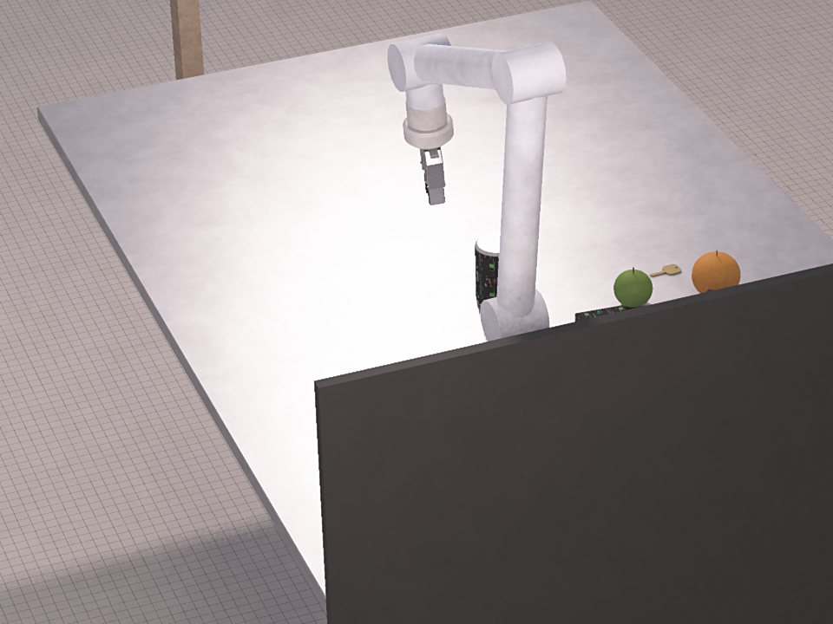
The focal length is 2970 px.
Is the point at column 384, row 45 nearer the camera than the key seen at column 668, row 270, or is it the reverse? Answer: the key seen at column 668, row 270
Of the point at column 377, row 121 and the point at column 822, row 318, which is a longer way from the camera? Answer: The point at column 377, row 121 is further.
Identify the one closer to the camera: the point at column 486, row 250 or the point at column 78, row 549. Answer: That would be the point at column 486, row 250.
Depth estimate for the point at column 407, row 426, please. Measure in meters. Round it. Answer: The camera is 4.1 meters from the point at column 407, row 426.
